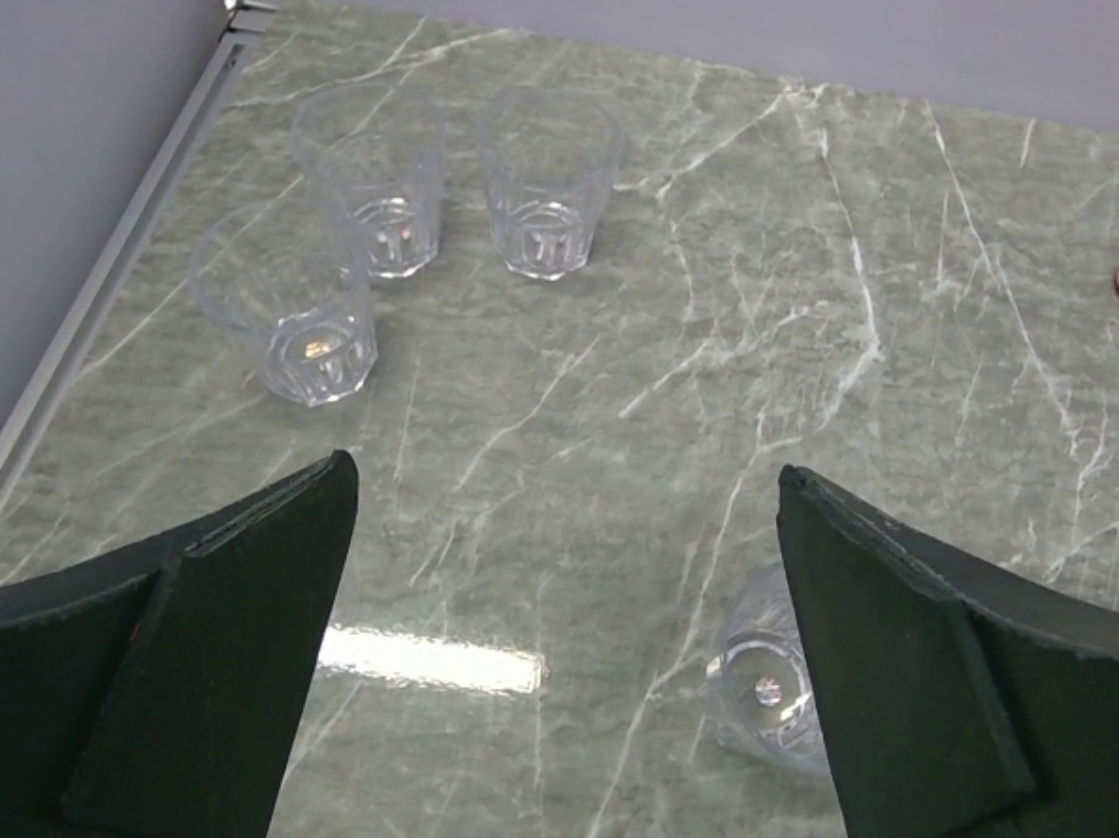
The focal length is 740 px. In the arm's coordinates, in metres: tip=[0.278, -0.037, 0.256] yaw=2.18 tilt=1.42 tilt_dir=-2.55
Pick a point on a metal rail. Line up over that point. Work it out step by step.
Metal rail: pixel (108, 273)
Going straight down, the gripper lands at: (521, 683)
Offset right in the image ≈ -0.278 m
Offset up in the image ≈ 0.236 m
Image right, in the arm's axes = (cos(yaw), sin(yaw)) = (cos(2.18), sin(2.18)) = (-0.572, 0.820)
Image up, in the arm's axes = (-sin(yaw), cos(yaw)) = (-0.820, -0.572)
Move = offset right × image right + offset up × image up = -0.278 × (-0.572, 0.820) + 0.236 × (-0.820, -0.572) = (-0.035, -0.363) m
New position = tip + move = (0.278, -0.037) + (-0.035, -0.363) = (0.243, -0.400) m
Length of the move = √((-0.035)² + (-0.363)²) = 0.365 m
Already lined up (within 0.02 m)? 0.365 ≥ 0.02, so no
